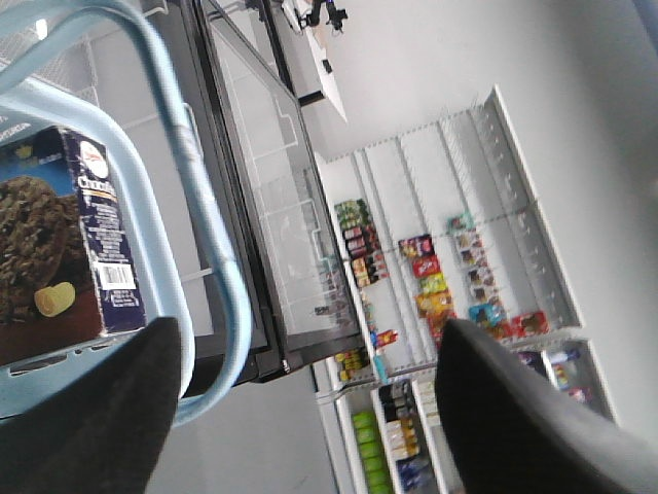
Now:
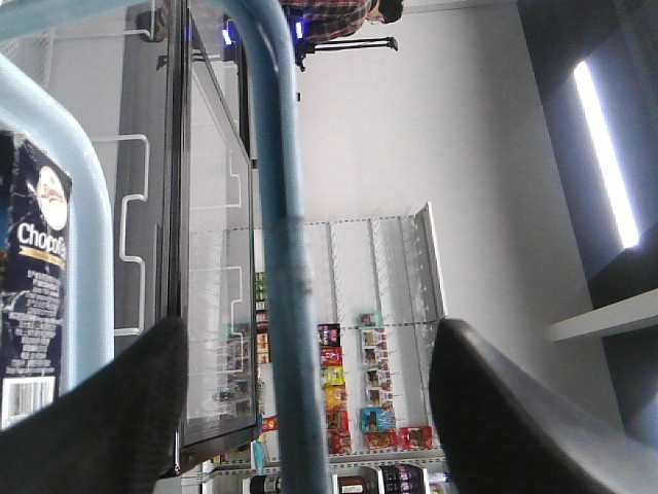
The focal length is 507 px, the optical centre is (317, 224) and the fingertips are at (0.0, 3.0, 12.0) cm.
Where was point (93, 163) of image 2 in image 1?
[118, 132]
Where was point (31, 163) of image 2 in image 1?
[73, 141]
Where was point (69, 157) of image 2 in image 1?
[101, 133]
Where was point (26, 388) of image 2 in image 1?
[112, 270]
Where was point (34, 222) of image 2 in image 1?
[86, 175]
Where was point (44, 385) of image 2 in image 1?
[124, 269]
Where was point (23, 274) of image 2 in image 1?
[89, 205]
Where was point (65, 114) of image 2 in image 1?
[90, 106]
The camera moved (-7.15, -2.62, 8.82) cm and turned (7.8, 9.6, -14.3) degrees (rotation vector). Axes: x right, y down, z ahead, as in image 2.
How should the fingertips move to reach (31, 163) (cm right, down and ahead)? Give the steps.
Match in image 1: (73, 141)
Lens distortion: small
With the camera's turn undone = (73, 141) rotated by (-7.8, -9.6, 14.3) degrees = (-11, 133)
Shift in x = -11 - 31 = -42 px
Pixels from centre = -11 - 317 = -328 px
Depth = (focal length · move right - pixels from centre · move ahead) / shift = (507 · (-7.15) - (-328) · 8.82) / (-42) = (-3625.05 - (-2892.96)) / (-42) = -732.09 / (-42) = 17.4 cm
Right of the camera = (x - centre x) · depth / focal length = (31 - 317) · 17.4 / 507 = -9.8 cm
Down from the camera = (y - centre y) · depth / focal length = (163 - 224) · 17.4 / 507 = -2.1 cm
From the fingertips = (right, down, depth) - fingertips = (-9.8, -2.1, 17.4) - (0.0, 3.0, 12.0) = (-9.8, -5.1, 5.4) cm
Between the fingers? no
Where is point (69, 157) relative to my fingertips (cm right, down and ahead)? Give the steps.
Match in image 1: (101, 133)
Lens distortion: small
With the camera's turn undone = (101, 133) rotated by (-7.8, -9.6, 14.3) degrees = (23, 133)
Shift in x = 23 - 69 = -46 px
Pixels from centre = 23 - 317 = -294 px
Depth = (focal length · move right - pixels from centre · move ahead) / shift = (507 · (-7.15) - (-294) · 8.82) / (-46) = (-3625.05 - (-2593.08)) / (-46) = -1031.97 / (-46) = 22.4 cm
Right of the camera ≈ -10.8 cm
Down from the camera ≈ -2.9 cm
From the fingertips = (right, down, depth) - fingertips = (-10.8, -2.9, 22.4) - (0.0, 3.0, 12.0) = (-10.8, -5.9, 10.4) cm
Between the fingers? no
